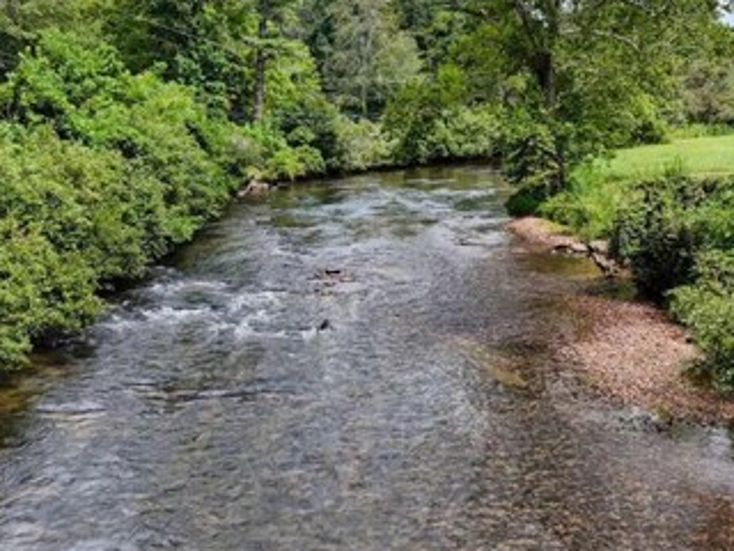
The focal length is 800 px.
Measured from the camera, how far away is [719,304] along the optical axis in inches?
452

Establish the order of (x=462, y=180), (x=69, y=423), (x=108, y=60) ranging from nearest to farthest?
(x=69, y=423)
(x=108, y=60)
(x=462, y=180)

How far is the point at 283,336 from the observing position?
1423cm

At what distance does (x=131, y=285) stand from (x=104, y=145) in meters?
4.66

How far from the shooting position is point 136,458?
9478 millimetres

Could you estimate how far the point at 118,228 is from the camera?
53.4ft

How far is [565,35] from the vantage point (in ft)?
88.5

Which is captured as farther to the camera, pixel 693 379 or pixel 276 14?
pixel 276 14

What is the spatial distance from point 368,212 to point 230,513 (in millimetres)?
20495

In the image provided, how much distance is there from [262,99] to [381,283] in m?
25.3

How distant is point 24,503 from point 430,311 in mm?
9034

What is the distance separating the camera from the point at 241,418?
10658 mm

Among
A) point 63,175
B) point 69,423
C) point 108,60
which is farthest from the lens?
point 108,60

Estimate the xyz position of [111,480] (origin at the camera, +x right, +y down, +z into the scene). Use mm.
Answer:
(-2812, 2233, 8896)

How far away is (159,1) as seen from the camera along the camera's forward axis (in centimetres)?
3771

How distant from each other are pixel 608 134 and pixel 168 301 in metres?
16.4

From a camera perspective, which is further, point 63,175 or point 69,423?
point 63,175

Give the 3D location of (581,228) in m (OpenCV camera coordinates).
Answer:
(6.16, -1.40, 23.17)

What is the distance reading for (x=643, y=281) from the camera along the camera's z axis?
55.5 ft

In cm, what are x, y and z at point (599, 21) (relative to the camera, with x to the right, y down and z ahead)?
(783, -858, 2670)

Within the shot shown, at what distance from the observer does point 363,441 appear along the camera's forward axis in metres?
10.0

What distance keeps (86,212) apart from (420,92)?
1668cm

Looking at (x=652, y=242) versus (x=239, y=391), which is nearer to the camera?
(x=239, y=391)
